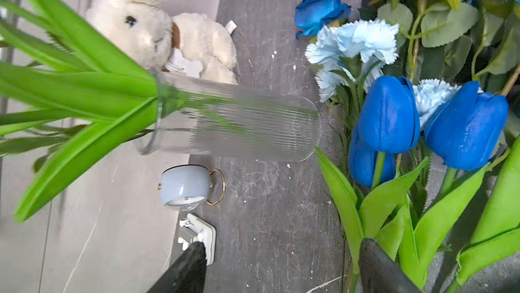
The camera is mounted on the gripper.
If you want to line up with the deep blue tulip seen at <466, 125>, is it a left or a right move? Answer in a sentence.
I'd say right.
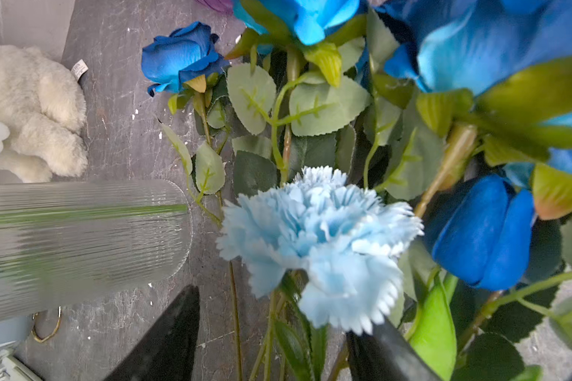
If you want to line up with the deep blue tulip seen at <181, 55>, is it a left or a right move? Answer in a sentence.
I'd say left.
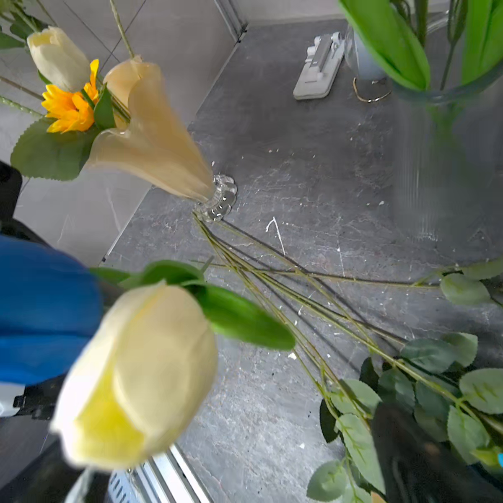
If you want to line up with the pale yellow tulip seen at <117, 418>, is it a left or a right move? Answer in a sentence.
I'd say left.
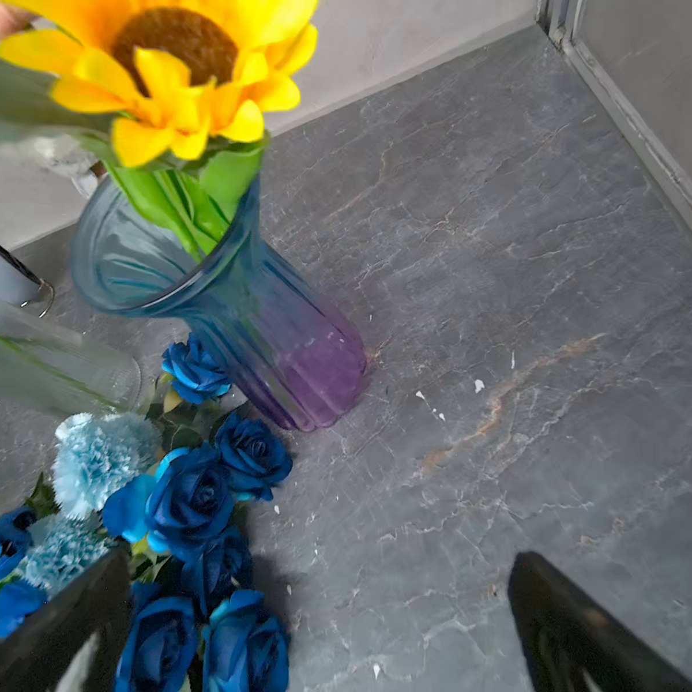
If you want to line up with the pale blue carnation seen at <107, 445>, is it a left or a right move? Answer in a sentence.
I'd say left.
